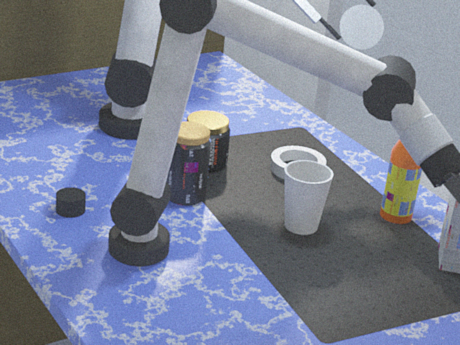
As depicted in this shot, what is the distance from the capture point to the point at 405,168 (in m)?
1.613

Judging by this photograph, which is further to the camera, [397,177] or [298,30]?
[397,177]

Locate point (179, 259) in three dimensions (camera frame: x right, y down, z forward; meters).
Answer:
(-0.082, 0.141, 1.501)

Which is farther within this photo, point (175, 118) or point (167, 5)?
point (175, 118)

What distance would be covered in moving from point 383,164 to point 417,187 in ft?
0.753

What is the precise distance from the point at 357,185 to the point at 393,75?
45.3 cm

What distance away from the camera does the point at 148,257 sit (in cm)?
146.5

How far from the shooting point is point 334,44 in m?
1.354

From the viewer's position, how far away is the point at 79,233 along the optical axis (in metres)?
1.543

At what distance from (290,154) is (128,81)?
35.0 centimetres

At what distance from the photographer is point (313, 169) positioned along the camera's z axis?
1.615 m

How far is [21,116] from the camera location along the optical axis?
6.298 ft

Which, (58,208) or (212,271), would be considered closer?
(212,271)

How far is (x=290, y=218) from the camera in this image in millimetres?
1596

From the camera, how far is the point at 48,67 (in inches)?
83.21

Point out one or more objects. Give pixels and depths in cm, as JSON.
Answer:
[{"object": "jar", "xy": [190, 164], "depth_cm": 160.9}, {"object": "bottle", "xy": [400, 186], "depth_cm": 163.0}]

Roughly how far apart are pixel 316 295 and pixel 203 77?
0.875 m

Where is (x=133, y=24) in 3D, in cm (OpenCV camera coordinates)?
(-18.5, -28.3, 177.8)
